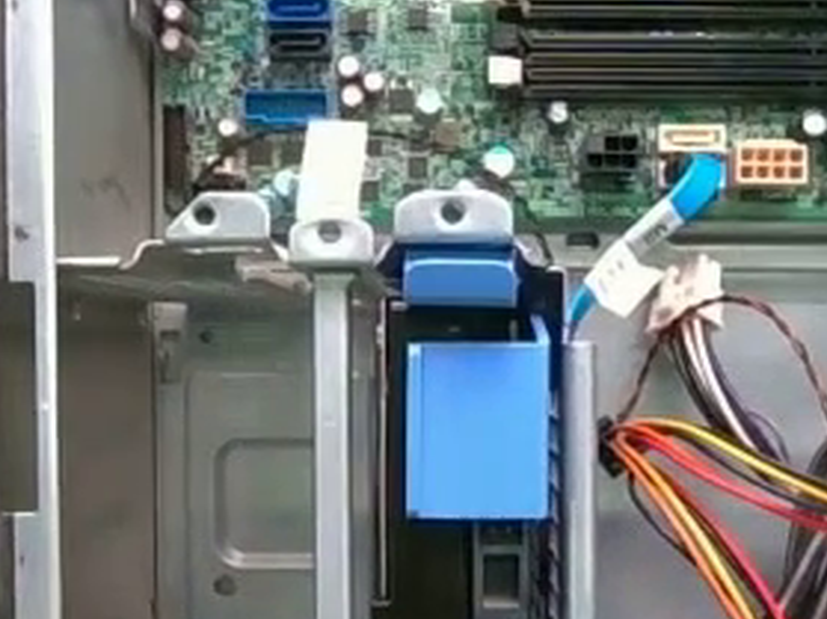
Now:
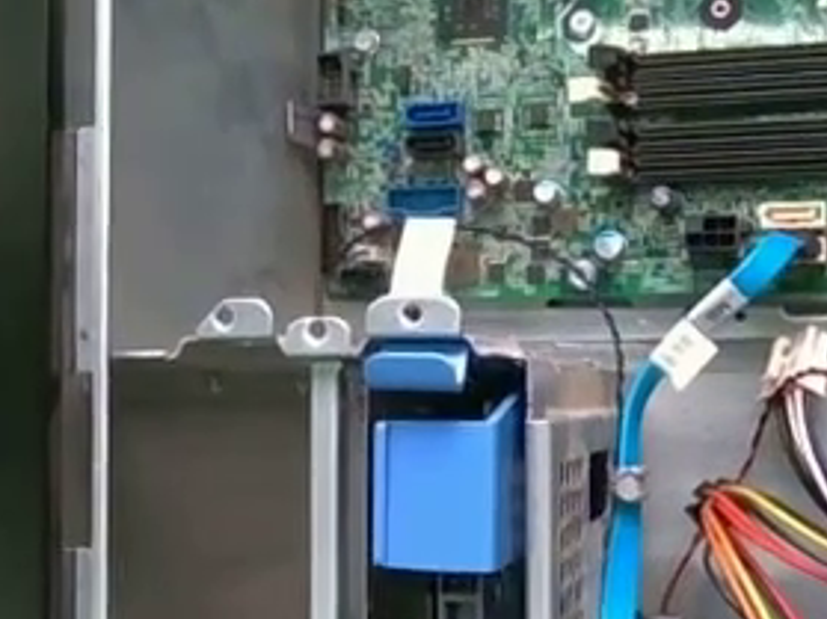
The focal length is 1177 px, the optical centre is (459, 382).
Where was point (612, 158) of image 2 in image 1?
[513, 67]
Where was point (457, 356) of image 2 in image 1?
[509, 265]
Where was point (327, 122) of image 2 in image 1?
[173, 10]
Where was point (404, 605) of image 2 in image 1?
[428, 561]
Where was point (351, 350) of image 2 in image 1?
[372, 258]
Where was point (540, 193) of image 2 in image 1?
[424, 104]
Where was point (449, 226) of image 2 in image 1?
[361, 131]
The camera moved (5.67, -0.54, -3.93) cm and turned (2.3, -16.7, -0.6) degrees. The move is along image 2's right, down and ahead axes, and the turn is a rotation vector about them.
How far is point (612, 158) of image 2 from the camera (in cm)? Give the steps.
In image 1: (513, 67)
Lens distortion: small
Corrected for the turn = (513, 67) rotated by (-2.3, 16.7, 0.6) degrees = (873, 103)
Parallax in x = 873 - 612 = 261 px
Pixels from centre = 873 - 459 = 414 px
Depth = (focal length * move right - pixels from centre * move ahead) / parallax = (1177 * 5.67 - 414 * (-3.93)) / 261 = (6673.59 - (-1627.02)) / 261 = 8300.61 / 261 = 31.8 cm
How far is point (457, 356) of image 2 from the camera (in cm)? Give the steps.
In image 1: (509, 265)
Lens distortion: small
Corrected for the turn = (509, 265) rotated by (-2.3, 16.7, 0.6) degrees = (868, 310)
Parallax in x = 868 - 457 = 411 px
Pixels from centre = 868 - 459 = 409 px
Depth = (focal length * move right - pixels from centre * move ahead) / parallax = (1177 * 5.67 - 409 * (-3.93)) / 411 = (6673.59 - (-1607.37)) / 411 = 8280.96 / 411 = 20.1 cm
